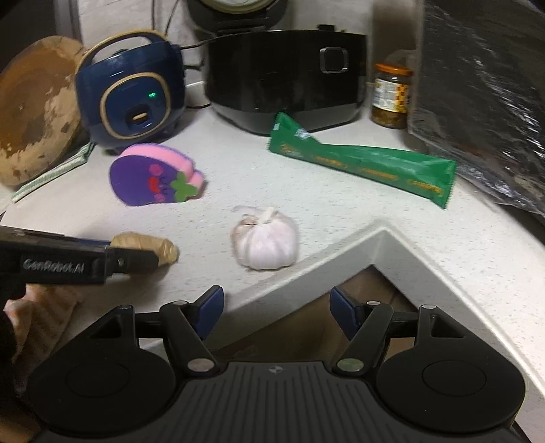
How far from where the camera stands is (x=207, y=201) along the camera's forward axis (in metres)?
0.266

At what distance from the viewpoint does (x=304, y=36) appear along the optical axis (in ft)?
0.861

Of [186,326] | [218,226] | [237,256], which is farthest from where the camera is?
[218,226]

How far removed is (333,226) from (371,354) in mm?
174

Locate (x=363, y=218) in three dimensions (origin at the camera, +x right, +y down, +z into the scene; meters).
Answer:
(0.082, -0.013, 0.234)

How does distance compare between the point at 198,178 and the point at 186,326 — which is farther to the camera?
the point at 198,178

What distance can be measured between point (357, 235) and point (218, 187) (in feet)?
0.532

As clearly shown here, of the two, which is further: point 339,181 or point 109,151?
point 109,151

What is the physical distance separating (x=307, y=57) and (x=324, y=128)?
136 millimetres

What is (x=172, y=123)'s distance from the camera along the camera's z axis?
40.9 centimetres

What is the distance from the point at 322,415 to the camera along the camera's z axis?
40 mm

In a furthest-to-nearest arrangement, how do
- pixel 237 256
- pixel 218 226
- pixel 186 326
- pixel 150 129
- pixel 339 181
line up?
pixel 150 129
pixel 339 181
pixel 218 226
pixel 237 256
pixel 186 326

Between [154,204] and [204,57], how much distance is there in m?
0.313

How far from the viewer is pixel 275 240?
18.3 centimetres

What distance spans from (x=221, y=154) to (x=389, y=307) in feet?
1.037

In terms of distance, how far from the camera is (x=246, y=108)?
0.338m

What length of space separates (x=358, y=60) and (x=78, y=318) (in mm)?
486

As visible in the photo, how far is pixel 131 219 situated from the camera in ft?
0.831

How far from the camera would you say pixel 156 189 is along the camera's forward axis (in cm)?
25.6

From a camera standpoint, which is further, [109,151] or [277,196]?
[109,151]

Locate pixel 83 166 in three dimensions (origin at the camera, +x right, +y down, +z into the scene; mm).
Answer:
(-390, -133, 390)

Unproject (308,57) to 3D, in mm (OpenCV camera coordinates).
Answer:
(42, -238, 284)

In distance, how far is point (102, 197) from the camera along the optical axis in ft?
0.962
